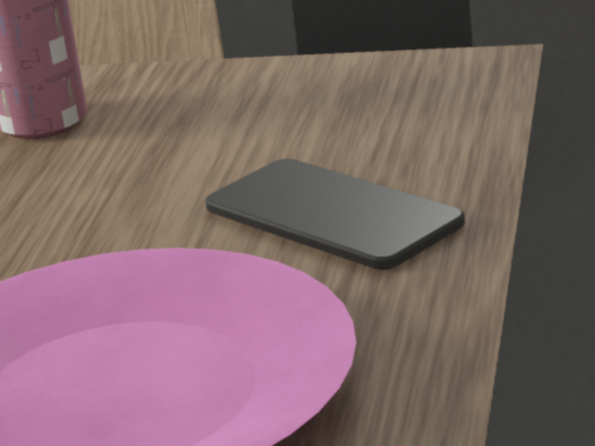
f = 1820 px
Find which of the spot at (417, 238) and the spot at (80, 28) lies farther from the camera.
spot at (80, 28)
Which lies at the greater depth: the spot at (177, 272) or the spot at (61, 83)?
spot at (61, 83)
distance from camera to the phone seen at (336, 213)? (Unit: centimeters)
109.5
